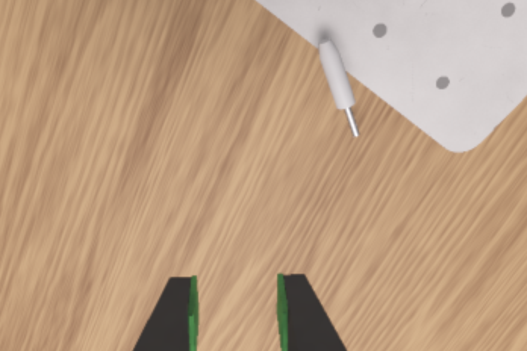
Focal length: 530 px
(1) The plug: left or right of the hand?
Solution: Right.
(2) What three-part shift, in the hand's frame, reaches the point at (492, 43)?
Solution: Right: 0.128 m; up: 0.056 m; forward: 0.117 m.
(3) teleop check: sideways distance from claw to the point at (476, 179)?
Solution: Right: 0.134 m.
(4) Along the gripper's forward direction, how far do the fingertips have left to the plug?
Solution: 0.105 m.
